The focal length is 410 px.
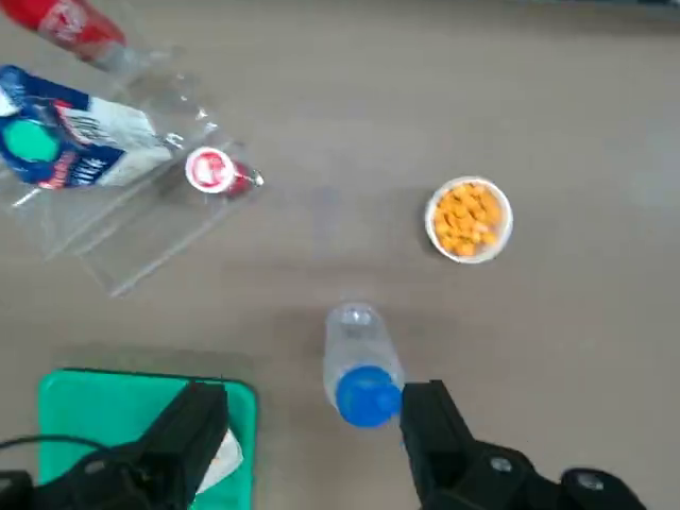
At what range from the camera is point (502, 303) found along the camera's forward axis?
0.654 metres

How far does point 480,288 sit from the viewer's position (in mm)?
649

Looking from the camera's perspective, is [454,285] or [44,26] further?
[454,285]

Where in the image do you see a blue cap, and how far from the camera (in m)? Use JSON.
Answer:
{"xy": [360, 372], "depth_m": 0.412}

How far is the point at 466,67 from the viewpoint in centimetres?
60.2

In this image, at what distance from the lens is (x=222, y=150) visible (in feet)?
1.998

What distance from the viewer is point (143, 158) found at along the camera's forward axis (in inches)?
18.27

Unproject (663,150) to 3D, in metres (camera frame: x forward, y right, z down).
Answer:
(0.625, 0.492, -0.168)

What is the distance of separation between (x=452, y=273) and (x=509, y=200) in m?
0.142

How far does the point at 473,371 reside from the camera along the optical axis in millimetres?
669

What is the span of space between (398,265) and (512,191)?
8.16 inches

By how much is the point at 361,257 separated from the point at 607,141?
414mm

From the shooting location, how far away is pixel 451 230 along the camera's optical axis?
22.53 inches

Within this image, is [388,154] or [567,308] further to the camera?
[567,308]

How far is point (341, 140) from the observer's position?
2.009ft

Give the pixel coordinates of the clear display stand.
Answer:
(139,239)

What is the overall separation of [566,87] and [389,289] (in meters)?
0.403

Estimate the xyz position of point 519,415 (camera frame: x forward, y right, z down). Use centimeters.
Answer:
(68.2, 29.4, 26.2)

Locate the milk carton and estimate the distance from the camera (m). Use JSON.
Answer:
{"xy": [74, 137], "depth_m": 0.359}

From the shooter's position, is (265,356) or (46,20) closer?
(46,20)
